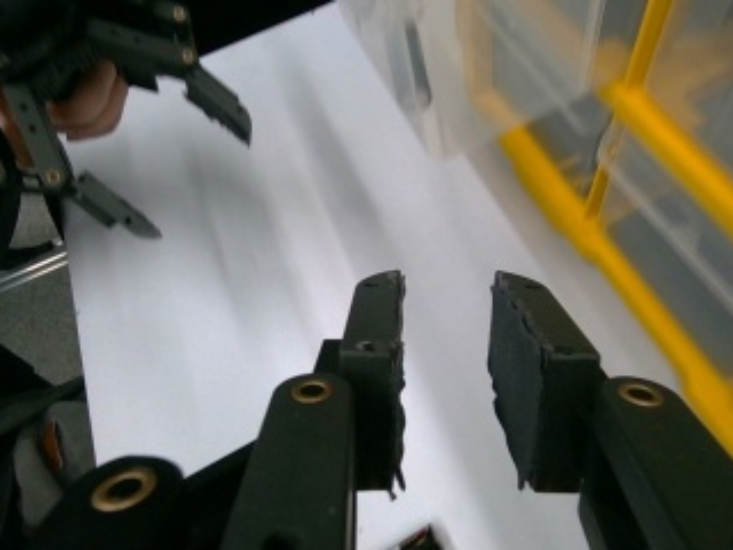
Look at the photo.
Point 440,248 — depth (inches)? 12 inches
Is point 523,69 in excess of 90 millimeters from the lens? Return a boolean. True
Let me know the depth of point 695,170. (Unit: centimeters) 18 centimeters
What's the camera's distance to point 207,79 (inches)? 10 inches
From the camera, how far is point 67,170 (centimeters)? 23 centimeters
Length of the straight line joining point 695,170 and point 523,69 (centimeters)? 7 centimeters
